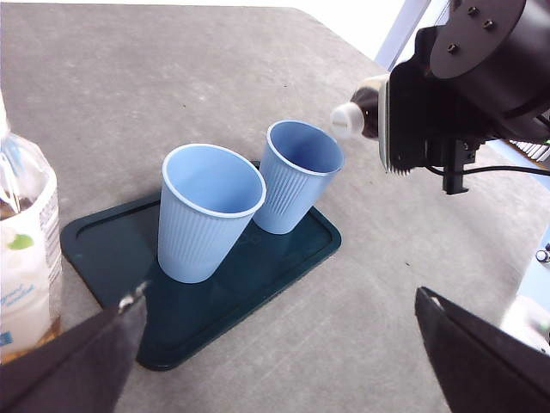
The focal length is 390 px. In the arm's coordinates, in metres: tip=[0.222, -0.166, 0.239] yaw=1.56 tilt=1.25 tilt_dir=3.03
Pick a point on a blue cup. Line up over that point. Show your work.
Blue cup: at (212, 194)
Where the gripper would land: below the picture
Error right in the picture ≈ -0.026 m
Error up in the picture ≈ 0.219 m
Picture right, in the arm's axes = (cos(yaw), sin(yaw)) = (cos(1.56), sin(1.56)) = (0.011, 1.000)
Picture up, in the arm's axes = (-sin(yaw), cos(yaw)) = (-1.000, 0.011)
Move = error right * picture right + error up * picture up = -0.026 * (0.011, 1.000) + 0.219 * (-1.000, 0.011) = (-0.219, -0.024) m
New position = tip + move = (0.222, -0.166) + (-0.219, -0.024) = (0.003, -0.190) m
Length of the move = sqrt((-0.219)^2 + (-0.024)^2) = 0.220 m
Lined up before the move (within 0.02 m)? 0.220 >= 0.02, so no
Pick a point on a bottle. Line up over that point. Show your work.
Bottle: at (29, 217)
Where the gripper would land: below the picture
Error right in the picture ≈ -0.104 m
Error up in the picture ≈ 0.054 m
Picture right, in the arm's axes = (cos(yaw), sin(yaw)) = (cos(1.56), sin(1.56)) = (0.011, 1.000)
Picture up, in the arm's axes = (-sin(yaw), cos(yaw)) = (-1.000, 0.011)
Move = error right * picture right + error up * picture up = -0.104 * (0.011, 1.000) + 0.054 * (-1.000, 0.011) = (-0.055, -0.103) m
New position = tip + move = (0.222, -0.166) + (-0.055, -0.103) = (0.167, -0.269) m
Length of the move = sqrt((-0.055)^2 + (-0.103)^2) = 0.117 m
Lined up before the move (within 0.02 m)? 0.117 >= 0.02, so no
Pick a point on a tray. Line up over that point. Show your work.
Tray: at (109, 245)
Where the gripper would land: below the picture
Error right in the picture ≈ -0.108 m
Error up in the picture ≈ 0.184 m
Picture right, in the arm's axes = (cos(yaw), sin(yaw)) = (cos(1.56), sin(1.56)) = (0.011, 1.000)
Picture up, in the arm's axes = (-sin(yaw), cos(yaw)) = (-1.000, 0.011)
Move = error right * picture right + error up * picture up = -0.108 * (0.011, 1.000) + 0.184 * (-1.000, 0.011) = (-0.185, -0.106) m
New position = tip + move = (0.222, -0.166) + (-0.185, -0.106) = (0.037, -0.272) m
Length of the move = sqrt((-0.185)^2 + (-0.106)^2) = 0.213 m
Lined up before the move (within 0.02 m)? 0.213 >= 0.02, so no
